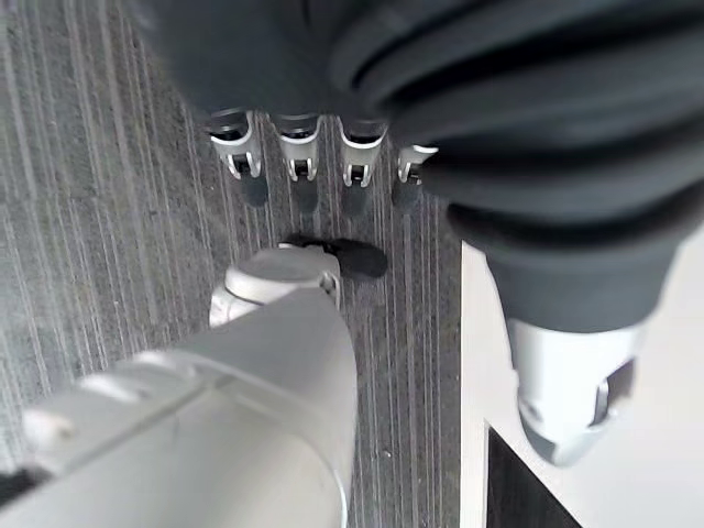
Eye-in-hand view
What's the depth to the spot at x=33, y=307? Use a full sentence. Answer: The spot at x=33, y=307 lies at roughly 24.5 inches from the camera.
Pick the nearer of the spot at x=151, y=376 and the spot at x=337, y=177. Use a full sentence. Answer: Of the spot at x=151, y=376 and the spot at x=337, y=177, the camera is closer to the spot at x=151, y=376.
please estimate depth for the spot at x=191, y=381
Use a full sentence. Answer: The camera is separated from the spot at x=191, y=381 by 5.3 inches.
Determine the additional camera distance of the spot at x=284, y=443 over the spot at x=622, y=103. Use a full sentence. Answer: Behind the spot at x=622, y=103, at a greater camera distance, sits the spot at x=284, y=443, by 3.3 inches.
Work out how far the spot at x=576, y=455 is from the camera's viewpoint. Use a full sentence. Answer: The distance from the camera to the spot at x=576, y=455 is 2.9 inches.
How much is the distance from the spot at x=191, y=381 to the spot at x=576, y=455? Reply in plain English. Answer: Straight-line distance, the spot at x=191, y=381 to the spot at x=576, y=455: 5.0 inches.
